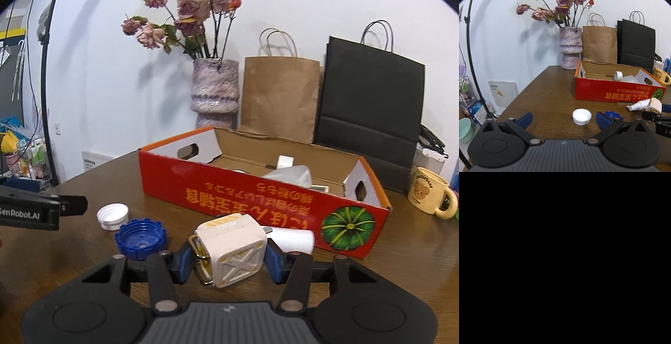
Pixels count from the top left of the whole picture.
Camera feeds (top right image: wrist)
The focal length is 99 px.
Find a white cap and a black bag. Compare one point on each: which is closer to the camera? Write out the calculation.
White cap: at (581, 118), depth ≈ 20.2 cm
Black bag: at (636, 42), depth ≈ 40.4 cm
Comparison: 20.2 < 40.4
Closer to the camera: white cap
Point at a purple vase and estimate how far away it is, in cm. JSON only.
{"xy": [571, 47], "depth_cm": 48.4}
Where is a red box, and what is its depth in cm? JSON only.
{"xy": [615, 92], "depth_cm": 25.2}
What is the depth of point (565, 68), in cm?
56.5
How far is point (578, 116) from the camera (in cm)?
20.7
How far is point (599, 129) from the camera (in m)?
0.191
